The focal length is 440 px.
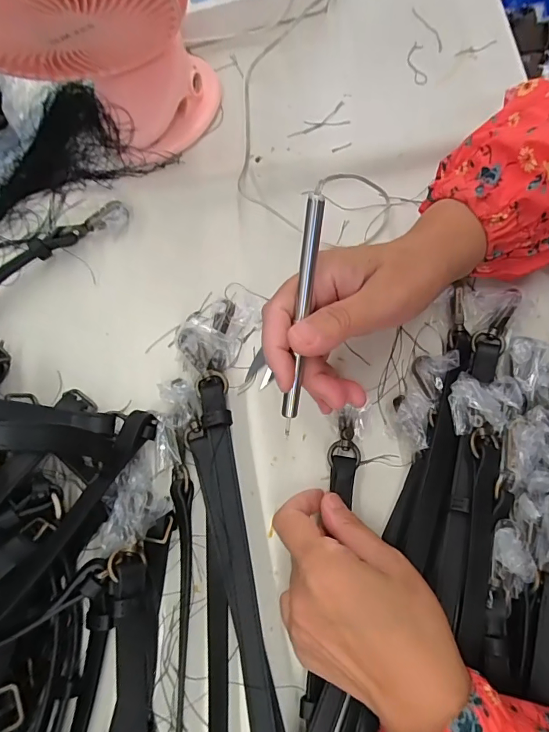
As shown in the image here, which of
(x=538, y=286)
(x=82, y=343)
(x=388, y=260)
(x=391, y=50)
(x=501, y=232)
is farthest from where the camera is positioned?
(x=391, y=50)

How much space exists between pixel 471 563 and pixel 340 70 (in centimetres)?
41.3

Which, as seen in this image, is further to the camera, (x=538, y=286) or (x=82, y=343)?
(x=82, y=343)

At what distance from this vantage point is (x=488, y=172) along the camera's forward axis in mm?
282

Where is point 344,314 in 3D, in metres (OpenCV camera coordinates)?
(0.039, -0.027, 0.235)

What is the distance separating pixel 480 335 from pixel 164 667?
12.14 inches

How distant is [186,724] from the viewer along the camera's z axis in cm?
26.5

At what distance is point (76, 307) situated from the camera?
1.203ft

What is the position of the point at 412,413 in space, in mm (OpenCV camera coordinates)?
(94, 33, 287)

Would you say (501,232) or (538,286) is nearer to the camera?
(501,232)

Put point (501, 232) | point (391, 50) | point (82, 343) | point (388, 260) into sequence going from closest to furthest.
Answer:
point (388, 260), point (501, 232), point (82, 343), point (391, 50)

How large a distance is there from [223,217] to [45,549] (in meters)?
0.269

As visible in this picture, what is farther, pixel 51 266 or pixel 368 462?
pixel 51 266

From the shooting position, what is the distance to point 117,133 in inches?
15.12

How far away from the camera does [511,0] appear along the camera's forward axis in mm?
859

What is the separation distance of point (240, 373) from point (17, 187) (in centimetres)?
24.1

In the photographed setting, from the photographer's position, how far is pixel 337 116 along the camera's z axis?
15.16 inches

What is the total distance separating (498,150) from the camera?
10.84 inches

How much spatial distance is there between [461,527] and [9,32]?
406mm

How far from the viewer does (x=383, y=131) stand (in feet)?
1.217

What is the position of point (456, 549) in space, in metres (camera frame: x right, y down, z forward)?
(0.116, 0.117, 0.258)

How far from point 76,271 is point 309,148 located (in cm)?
21.3

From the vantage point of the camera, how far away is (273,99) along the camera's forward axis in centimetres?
39.9
